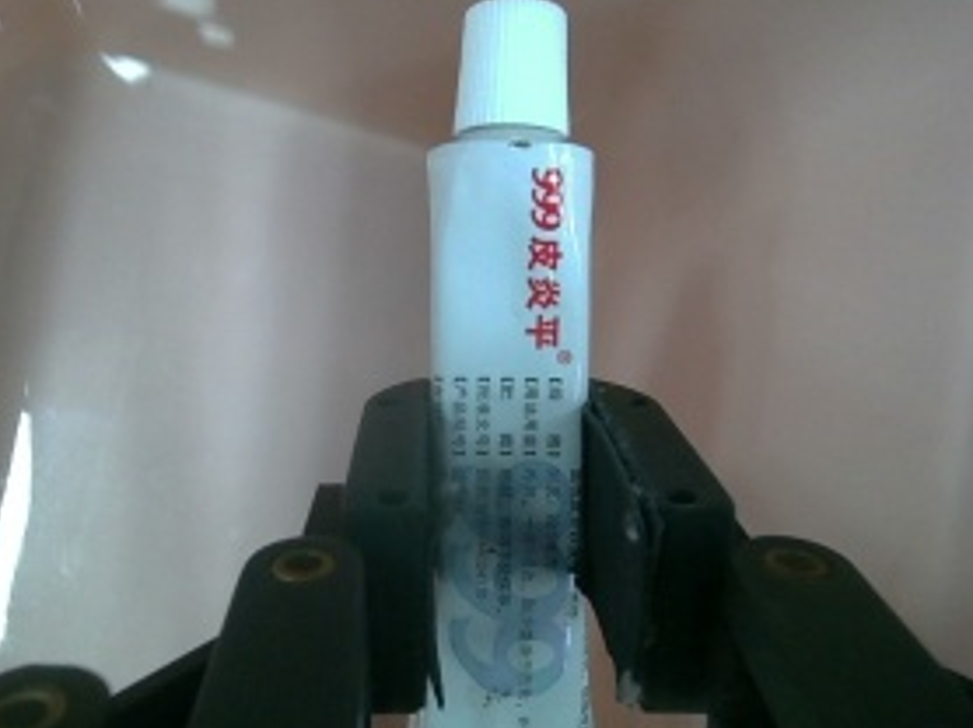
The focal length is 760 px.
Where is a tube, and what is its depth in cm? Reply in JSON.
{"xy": [509, 239], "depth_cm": 9.5}
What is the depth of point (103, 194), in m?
0.17
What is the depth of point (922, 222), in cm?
10.1
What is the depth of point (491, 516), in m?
0.10
